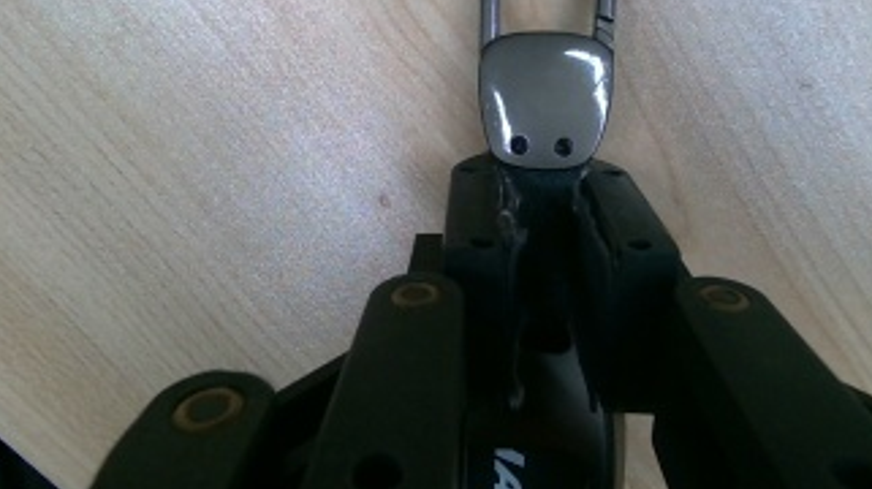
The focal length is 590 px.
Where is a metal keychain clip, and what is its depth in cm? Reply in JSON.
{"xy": [547, 69], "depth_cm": 8.1}
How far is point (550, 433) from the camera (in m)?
0.080
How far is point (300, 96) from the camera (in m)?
0.104
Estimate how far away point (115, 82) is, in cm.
10.3
